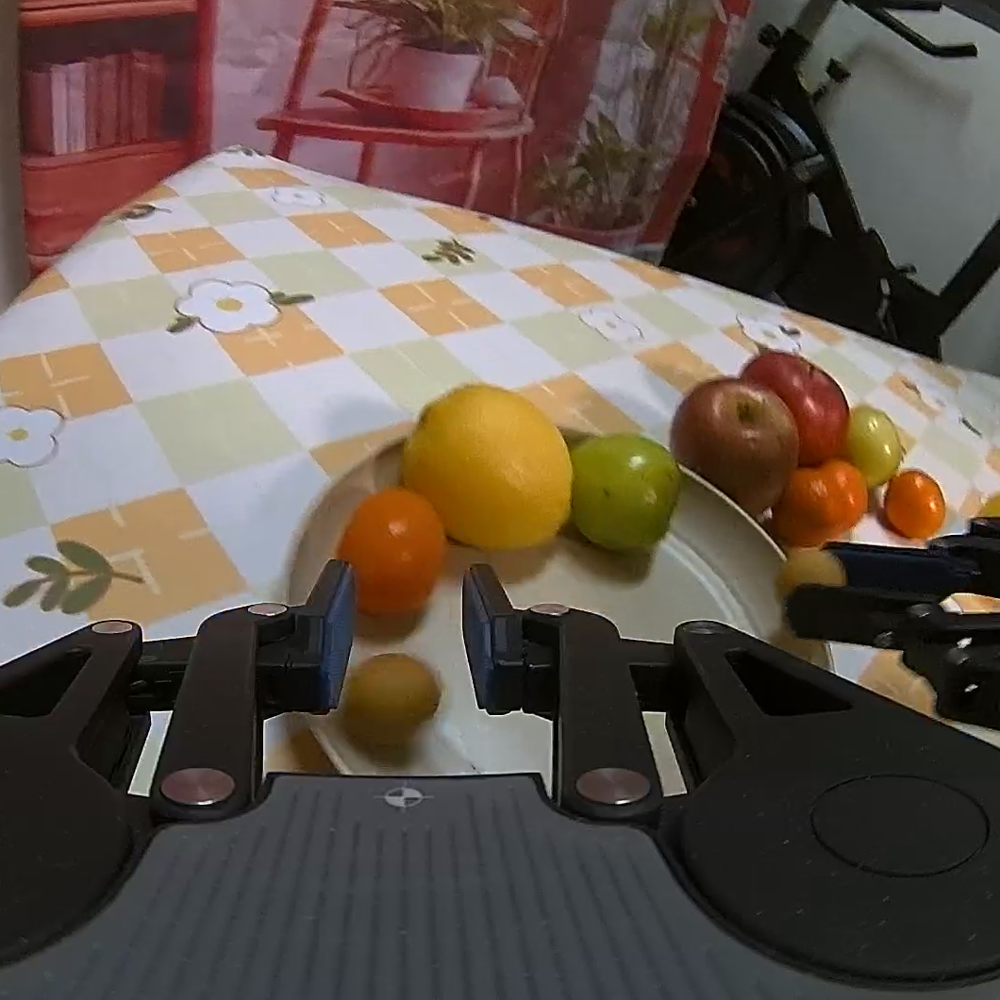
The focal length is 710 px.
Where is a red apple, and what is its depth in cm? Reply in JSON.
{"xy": [730, 432], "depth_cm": 29.5}
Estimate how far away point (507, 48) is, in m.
0.952
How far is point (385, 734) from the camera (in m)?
0.185
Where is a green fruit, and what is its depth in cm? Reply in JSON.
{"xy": [625, 479], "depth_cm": 26.6}
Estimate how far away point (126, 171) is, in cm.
74.6
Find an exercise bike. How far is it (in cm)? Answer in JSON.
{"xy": [746, 232], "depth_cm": 142.7}
